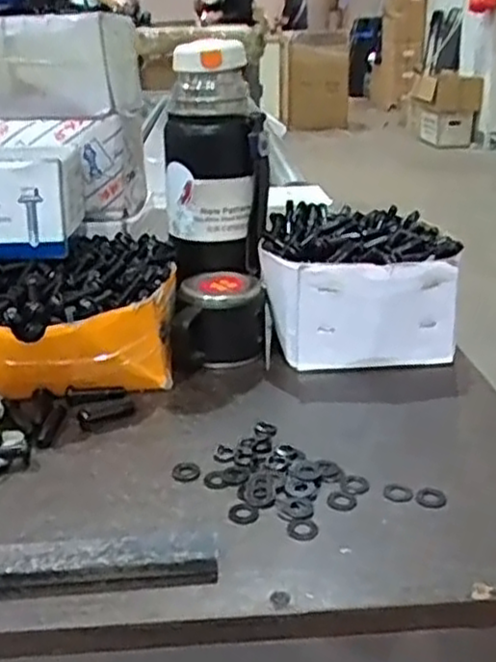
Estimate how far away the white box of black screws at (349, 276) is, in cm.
59.2
